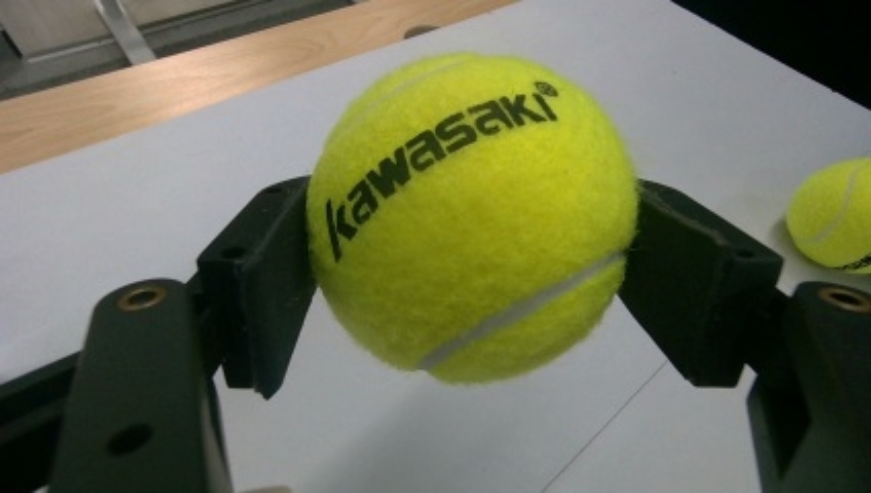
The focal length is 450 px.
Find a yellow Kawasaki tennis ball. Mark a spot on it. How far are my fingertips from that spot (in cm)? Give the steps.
Where the fingertips would meet: at (455, 227), depth: about 10.8 cm
Yellow Kawasaki tennis ball: at (473, 216), depth: about 6.0 cm
Ahead = object depth - fingertip depth = 6.0 - 10.8 = -4.8 cm
Right of the fingertips: about 0.0 cm
Down from the fingertips: about 0.1 cm
Distance = sqrt(ahead^2 + right^2 + down^2) = sqrt((-4.8)^2 + 0.0^2 + 0.1^2) = 4.8 cm
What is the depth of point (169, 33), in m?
1.47
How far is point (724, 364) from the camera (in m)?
0.08
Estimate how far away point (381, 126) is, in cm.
6.7
